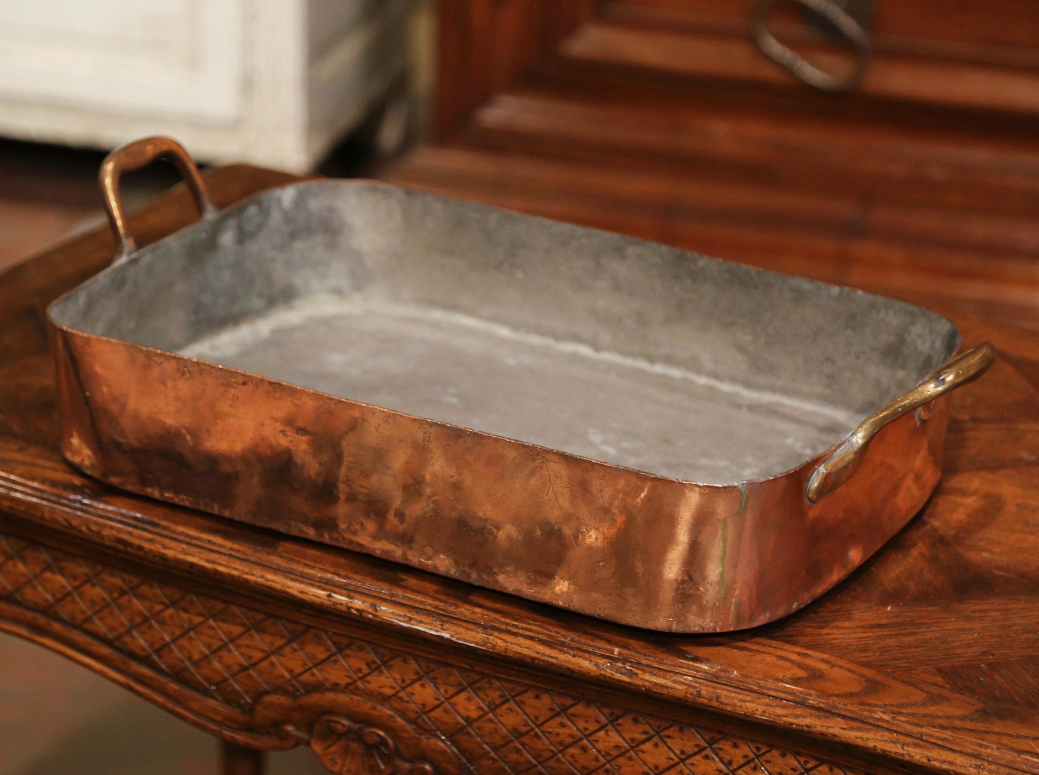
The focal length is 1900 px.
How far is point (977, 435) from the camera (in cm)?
127.9
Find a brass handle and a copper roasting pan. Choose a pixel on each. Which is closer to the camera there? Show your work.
Brass handle: at (892, 412), depth ≈ 104.6 cm
Copper roasting pan: at (507, 400), depth ≈ 129.8 cm
Compare the depths: 104.6 < 129.8
Closer: brass handle
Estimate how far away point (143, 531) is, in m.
1.124
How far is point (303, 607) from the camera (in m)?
1.120
